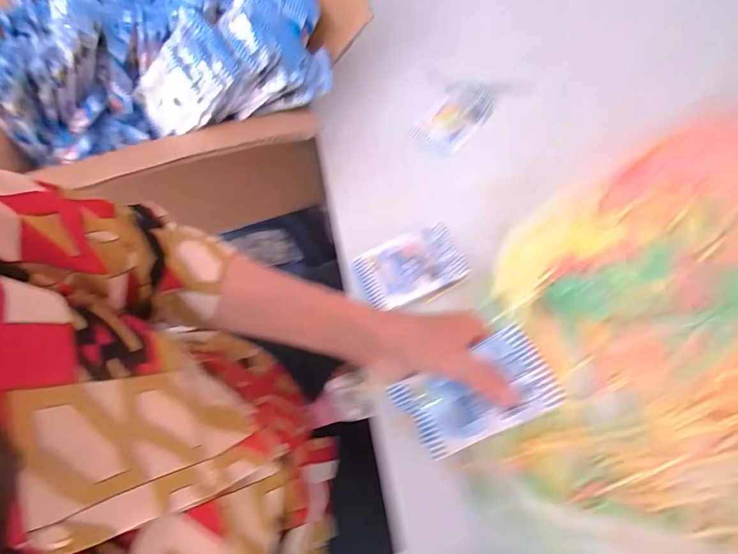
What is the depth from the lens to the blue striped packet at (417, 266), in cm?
44.6
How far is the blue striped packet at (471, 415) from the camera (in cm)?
30.7
